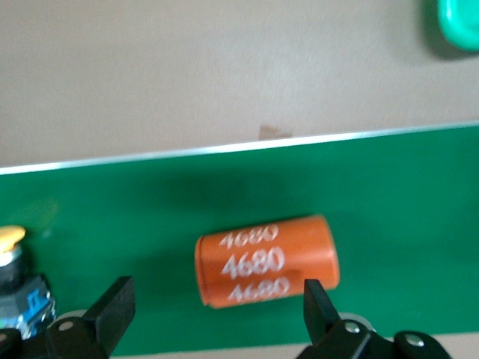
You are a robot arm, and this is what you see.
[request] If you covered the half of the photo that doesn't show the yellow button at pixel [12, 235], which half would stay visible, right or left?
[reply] left
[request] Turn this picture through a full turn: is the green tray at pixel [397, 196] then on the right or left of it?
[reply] right
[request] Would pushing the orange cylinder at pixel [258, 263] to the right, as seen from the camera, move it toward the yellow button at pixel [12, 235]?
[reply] no
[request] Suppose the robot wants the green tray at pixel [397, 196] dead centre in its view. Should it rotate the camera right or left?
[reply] right
